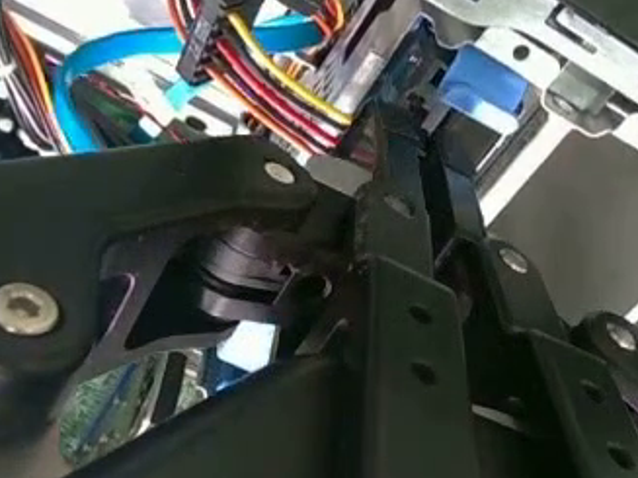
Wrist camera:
Depth of the point at (207,215) from the viewer in cm? Return JSON.
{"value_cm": 9.7}
For this image, determine the depth of the point at (438,311). (Unit: cm) Return JSON.
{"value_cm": 9.3}
Can you tell how much farther the camera is from the point at (617,104) than from the point at (361,475) in cm? Return JSON.
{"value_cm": 8.5}
What's the distance to the point at (488,192) from the camera position in cm? Return JSON.
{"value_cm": 16.9}
Find the distance between the point at (151,180) and the camera. (Unit: cm) Return JSON.
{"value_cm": 9.6}
At what distance from the camera does the point at (55,467) appear in cm? Return JSON.
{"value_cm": 7.1}
Give the 3D distance separating the point at (488,192) and the point at (438,311). (Unit: cm) Return JSON.
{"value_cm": 8.2}
